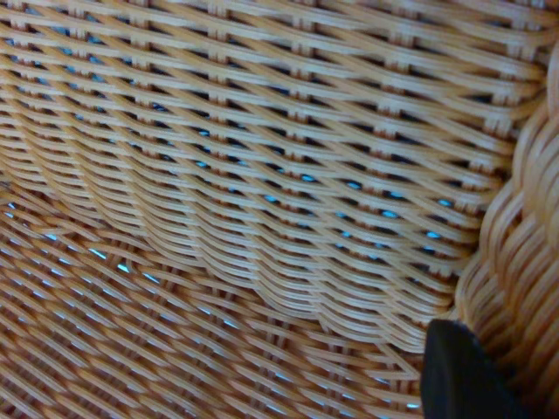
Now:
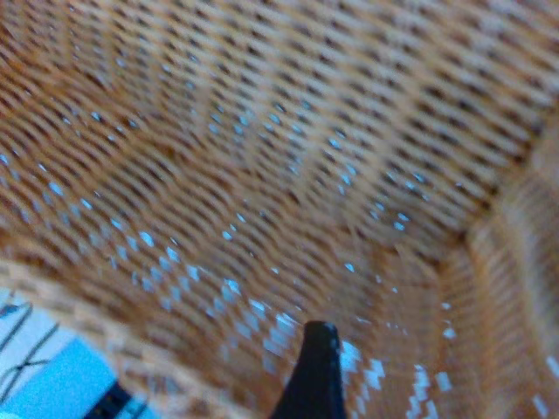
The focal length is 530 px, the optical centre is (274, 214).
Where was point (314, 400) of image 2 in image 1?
on the gripper
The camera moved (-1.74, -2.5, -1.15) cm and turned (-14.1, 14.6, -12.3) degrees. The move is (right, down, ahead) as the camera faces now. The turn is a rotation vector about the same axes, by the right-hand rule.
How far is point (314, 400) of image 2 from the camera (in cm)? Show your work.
Same point in image 1: it moves with the camera, so can't triangulate
Estimated depth ≈ 9.1 cm
